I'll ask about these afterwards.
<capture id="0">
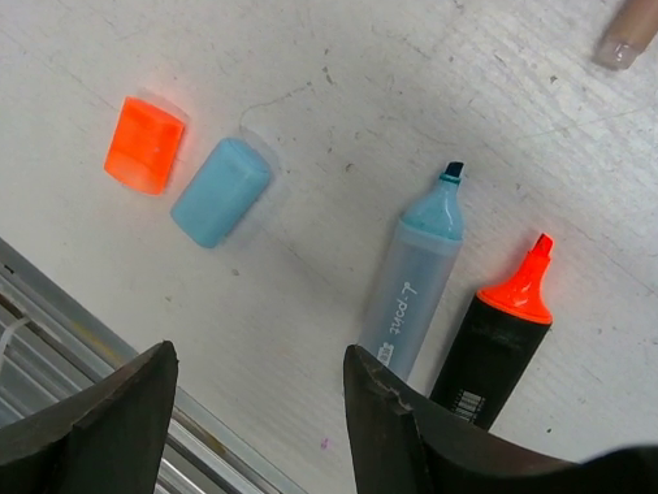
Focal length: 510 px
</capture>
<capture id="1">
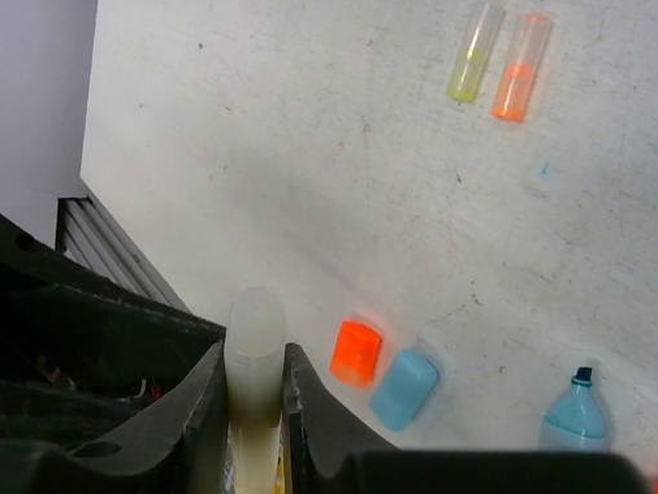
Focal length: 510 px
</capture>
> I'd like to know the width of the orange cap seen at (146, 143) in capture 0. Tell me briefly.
Best guess: 3 cm.
